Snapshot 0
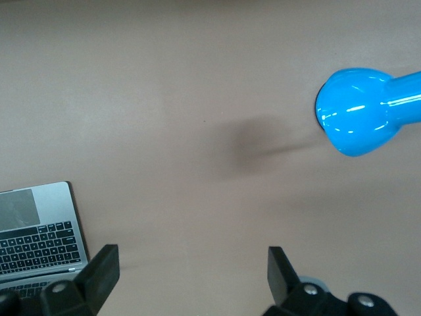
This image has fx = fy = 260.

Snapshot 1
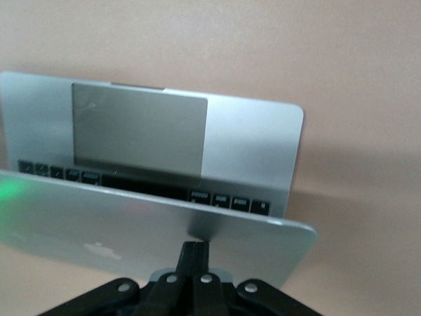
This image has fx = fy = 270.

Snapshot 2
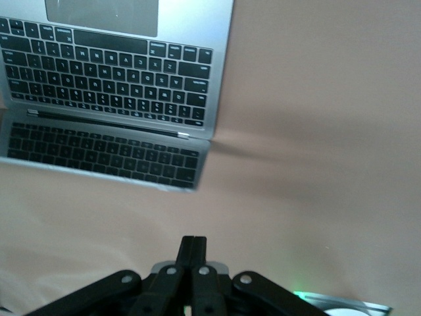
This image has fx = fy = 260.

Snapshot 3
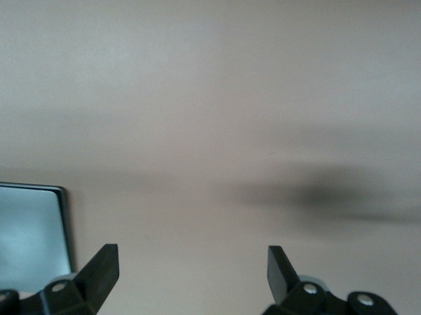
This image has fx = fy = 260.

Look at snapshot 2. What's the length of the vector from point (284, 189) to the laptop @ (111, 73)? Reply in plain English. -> roughly 11.9 inches
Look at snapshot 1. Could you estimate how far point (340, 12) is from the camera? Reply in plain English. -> Somewhere near 8.5 inches.
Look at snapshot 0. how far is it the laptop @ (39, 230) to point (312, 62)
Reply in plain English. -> Around 28.3 inches, point to point.
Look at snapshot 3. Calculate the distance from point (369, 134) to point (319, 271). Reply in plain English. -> 9.2 inches
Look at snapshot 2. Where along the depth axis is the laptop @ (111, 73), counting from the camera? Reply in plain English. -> Somewhere near 13.2 inches.
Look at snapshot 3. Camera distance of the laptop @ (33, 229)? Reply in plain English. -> I'd say 16.9 inches.
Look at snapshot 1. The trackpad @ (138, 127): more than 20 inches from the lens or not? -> No
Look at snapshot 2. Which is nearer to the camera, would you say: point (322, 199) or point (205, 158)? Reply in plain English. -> Closer: point (205, 158)
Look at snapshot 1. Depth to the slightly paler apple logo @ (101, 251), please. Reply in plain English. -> It's 8.8 inches away.
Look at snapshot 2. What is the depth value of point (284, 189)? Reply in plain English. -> Depth: 15.7 inches.
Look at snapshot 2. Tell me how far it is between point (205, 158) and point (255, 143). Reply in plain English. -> Straight line: 3.2 inches.
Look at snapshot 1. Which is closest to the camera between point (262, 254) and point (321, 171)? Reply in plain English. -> That would be point (262, 254).
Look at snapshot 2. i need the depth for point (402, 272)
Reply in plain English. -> 18.0 inches.
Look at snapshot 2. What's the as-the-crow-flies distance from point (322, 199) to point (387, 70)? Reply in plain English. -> The distance is about 7.9 inches.
